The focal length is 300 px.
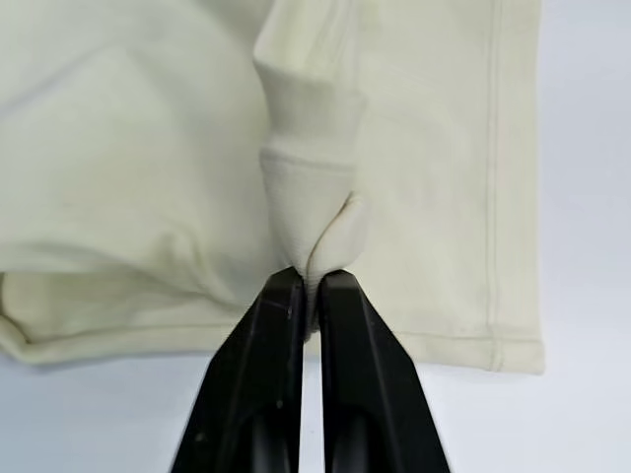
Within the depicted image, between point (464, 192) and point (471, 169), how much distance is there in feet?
0.039

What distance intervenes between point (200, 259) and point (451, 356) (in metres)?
0.113

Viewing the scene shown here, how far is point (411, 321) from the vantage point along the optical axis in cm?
13.0

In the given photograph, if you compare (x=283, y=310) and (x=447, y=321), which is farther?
(x=447, y=321)

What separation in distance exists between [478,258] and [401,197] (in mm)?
45

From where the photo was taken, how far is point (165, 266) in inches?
4.79

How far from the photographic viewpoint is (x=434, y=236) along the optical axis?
13.7 cm

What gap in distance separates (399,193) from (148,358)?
0.436ft

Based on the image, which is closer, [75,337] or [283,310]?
[283,310]

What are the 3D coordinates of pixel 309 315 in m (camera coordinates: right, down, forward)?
(-0.001, 0.017, 0.080)

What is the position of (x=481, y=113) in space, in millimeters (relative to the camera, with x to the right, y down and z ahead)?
(82, -69, 147)

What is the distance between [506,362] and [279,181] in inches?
4.76

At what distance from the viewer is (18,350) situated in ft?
0.434

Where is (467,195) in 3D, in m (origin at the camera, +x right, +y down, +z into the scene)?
(0.072, -0.028, 0.141)

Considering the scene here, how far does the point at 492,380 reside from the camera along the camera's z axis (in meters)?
0.128

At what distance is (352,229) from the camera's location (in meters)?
0.092

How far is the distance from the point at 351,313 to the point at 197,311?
0.265ft

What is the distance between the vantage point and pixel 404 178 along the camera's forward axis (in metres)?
0.139

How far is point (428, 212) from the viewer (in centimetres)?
13.9

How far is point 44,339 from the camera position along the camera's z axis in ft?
0.438

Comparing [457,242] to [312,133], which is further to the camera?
[457,242]
